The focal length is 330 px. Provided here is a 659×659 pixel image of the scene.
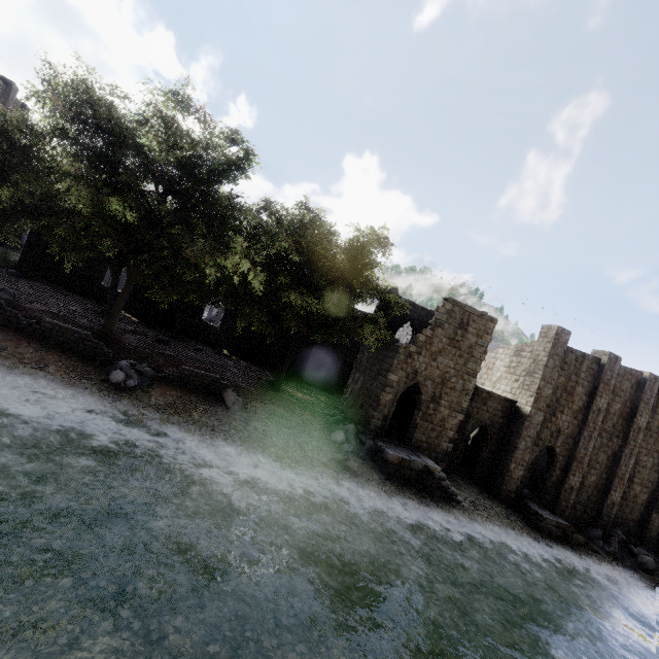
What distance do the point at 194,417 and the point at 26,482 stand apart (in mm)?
6070

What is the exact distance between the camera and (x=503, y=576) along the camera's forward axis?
563 inches

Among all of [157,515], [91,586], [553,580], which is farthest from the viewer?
[553,580]

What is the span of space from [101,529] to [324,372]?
26063 millimetres

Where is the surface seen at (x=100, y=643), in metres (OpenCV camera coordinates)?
(-4.02, 5.50, 5.78)

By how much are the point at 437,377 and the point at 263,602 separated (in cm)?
1576

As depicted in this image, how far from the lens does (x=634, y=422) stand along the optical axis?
2478cm

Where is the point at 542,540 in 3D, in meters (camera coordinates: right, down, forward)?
(12.89, 12.76, 19.97)

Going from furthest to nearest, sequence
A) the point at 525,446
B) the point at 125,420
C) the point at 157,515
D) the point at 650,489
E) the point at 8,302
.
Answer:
the point at 650,489 > the point at 525,446 > the point at 8,302 > the point at 125,420 > the point at 157,515

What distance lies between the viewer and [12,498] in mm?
7656

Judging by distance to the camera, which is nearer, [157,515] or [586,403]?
[157,515]

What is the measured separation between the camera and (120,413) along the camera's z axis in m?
12.1

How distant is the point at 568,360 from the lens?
23656 mm

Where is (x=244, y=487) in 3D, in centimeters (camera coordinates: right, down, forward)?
(-274, 509, 1062)

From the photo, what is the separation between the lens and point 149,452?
11.0 meters

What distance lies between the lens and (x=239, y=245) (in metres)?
15.2

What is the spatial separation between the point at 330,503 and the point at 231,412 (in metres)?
6.14

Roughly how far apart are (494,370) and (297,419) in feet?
58.9

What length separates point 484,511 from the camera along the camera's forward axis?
19.8 m

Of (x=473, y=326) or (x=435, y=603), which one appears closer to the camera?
(x=435, y=603)

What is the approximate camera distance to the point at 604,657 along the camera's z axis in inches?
470

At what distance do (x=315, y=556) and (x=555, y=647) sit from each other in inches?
357

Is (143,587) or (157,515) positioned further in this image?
(157,515)
